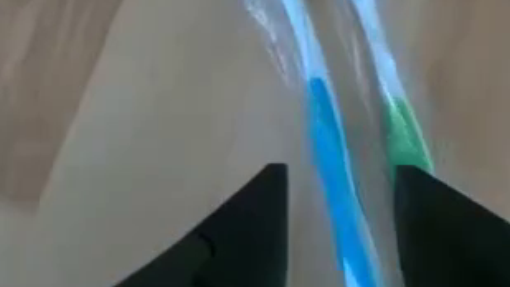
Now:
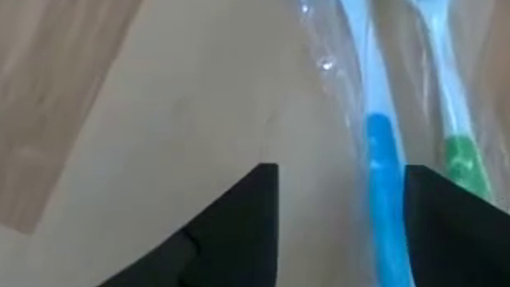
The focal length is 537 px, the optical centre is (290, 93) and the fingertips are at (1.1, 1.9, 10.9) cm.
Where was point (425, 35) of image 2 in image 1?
[355, 15]
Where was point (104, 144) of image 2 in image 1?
[92, 135]
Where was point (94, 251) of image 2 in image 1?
[87, 230]
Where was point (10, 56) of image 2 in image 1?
[8, 65]
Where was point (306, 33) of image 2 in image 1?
[253, 23]
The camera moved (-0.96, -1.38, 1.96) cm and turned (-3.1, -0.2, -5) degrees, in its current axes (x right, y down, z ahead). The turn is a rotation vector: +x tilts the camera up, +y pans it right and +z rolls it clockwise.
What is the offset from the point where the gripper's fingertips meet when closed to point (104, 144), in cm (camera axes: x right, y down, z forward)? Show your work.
Match in image 1: (92, 135)
Lens distortion: small
Without the rotation = (92, 135) rotated by (3.1, 0.2, 5) degrees = (93, 89)
Shift in y = 89 - 144 = -55 px
Pixels from centre = 89 - 93 = -4 px
Depth = (focal length * move down - pixels from centre * move ahead) / shift = (537 * (-1.38) - (-4) * 1.96) / (-55) = (-741.06 - (-7.84)) / (-55) = -733.22 / (-55) = 13.3 cm
Right of the camera = (x - centre x) * depth / focal length = (104 - 290) * 13.3 / 537 = -4.6 cm
Down from the camera = (y - centre y) * depth / focal length = (144 - 93) * 13.3 / 537 = 1.3 cm
Offset = (right, down, depth) - fingertips = (-4.6, 1.3, 13.3) - (1.1, 1.9, 10.9) = (-5.7, -0.6, 2.4) cm
Between the fingers? no
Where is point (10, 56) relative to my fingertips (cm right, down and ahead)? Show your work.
Match in image 1: (8, 65)
Lens distortion: small
Without the rotation = (8, 65) rotated by (3.1, 0.2, 5) degrees = (14, 11)
Shift in y = 11 - 56 = -45 px
Pixels from centre = 11 - 93 = -82 px
Depth = (focal length * move down - pixels from centre * move ahead) / shift = (537 * (-1.38) - (-82) * 1.96) / (-45) = (-741.06 - (-160.72)) / (-45) = -580.34 / (-45) = 12.9 cm
Right of the camera = (x - centre x) * depth / focal length = (10 - 290) * 12.9 / 537 = -6.7 cm
Down from the camera = (y - centre y) * depth / focal length = (56 - 93) * 12.9 / 537 = -0.9 cm
Offset = (right, down, depth) - fingertips = (-6.7, -0.9, 12.9) - (1.1, 1.9, 10.9) = (-7.8, -2.8, 2.0) cm
Between the fingers? no
